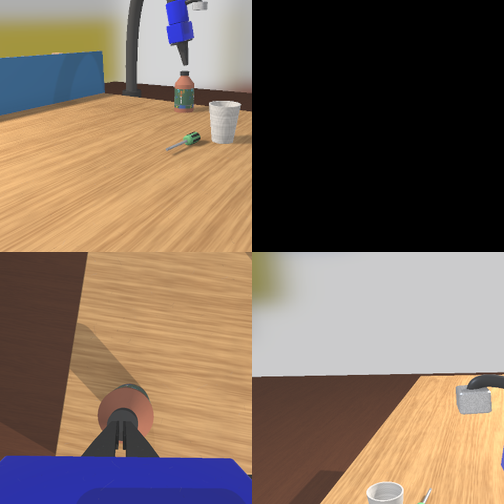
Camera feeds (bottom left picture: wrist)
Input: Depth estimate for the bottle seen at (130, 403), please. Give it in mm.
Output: 210 mm
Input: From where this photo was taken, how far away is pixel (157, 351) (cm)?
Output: 32.0 cm
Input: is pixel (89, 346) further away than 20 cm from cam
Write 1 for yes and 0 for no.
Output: 1
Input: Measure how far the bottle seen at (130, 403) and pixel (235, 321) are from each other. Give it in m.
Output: 0.229 m
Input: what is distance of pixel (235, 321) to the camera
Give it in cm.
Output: 31.0 cm
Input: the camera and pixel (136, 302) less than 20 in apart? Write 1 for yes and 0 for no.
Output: 1
